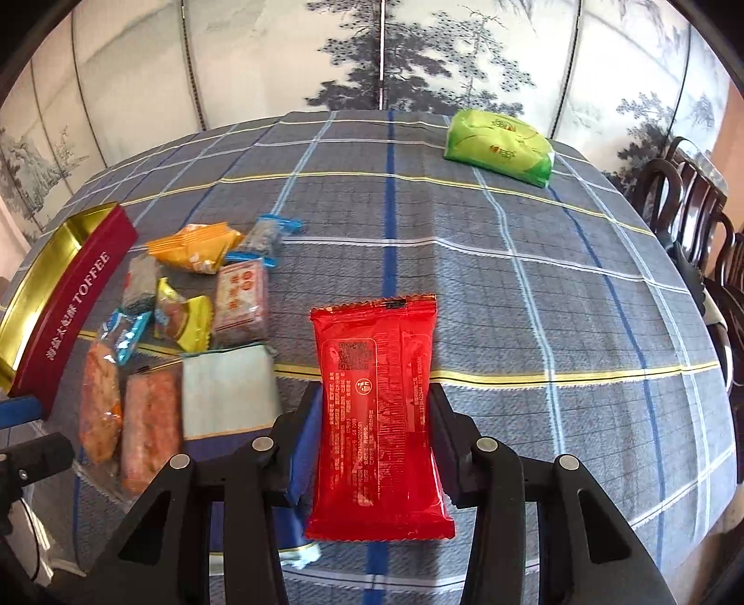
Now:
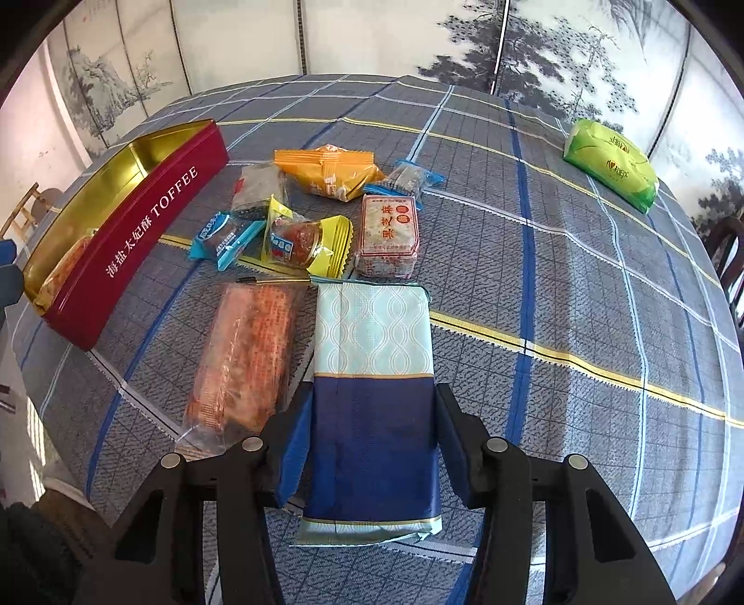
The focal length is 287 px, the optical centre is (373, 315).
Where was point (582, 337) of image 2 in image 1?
[456, 347]
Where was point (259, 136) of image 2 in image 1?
[154, 213]
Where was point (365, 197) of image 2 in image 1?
[221, 269]
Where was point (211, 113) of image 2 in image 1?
[117, 192]
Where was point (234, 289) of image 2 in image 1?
[133, 380]
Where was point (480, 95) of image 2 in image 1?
[363, 113]
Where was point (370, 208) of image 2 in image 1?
[222, 281]
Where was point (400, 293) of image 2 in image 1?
[243, 355]
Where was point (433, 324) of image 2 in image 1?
[285, 377]
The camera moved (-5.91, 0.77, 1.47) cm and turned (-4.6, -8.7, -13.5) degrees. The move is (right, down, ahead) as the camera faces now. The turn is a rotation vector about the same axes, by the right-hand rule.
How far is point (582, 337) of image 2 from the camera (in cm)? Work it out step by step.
Same point in image 1: (456, 347)
Lens distortion: too large to triangulate
Depth by eye ≈ 14.0 cm
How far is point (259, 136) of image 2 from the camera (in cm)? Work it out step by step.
Same point in image 1: (154, 213)
Lens distortion: too large to triangulate
Depth by eye ≈ 26.4 cm
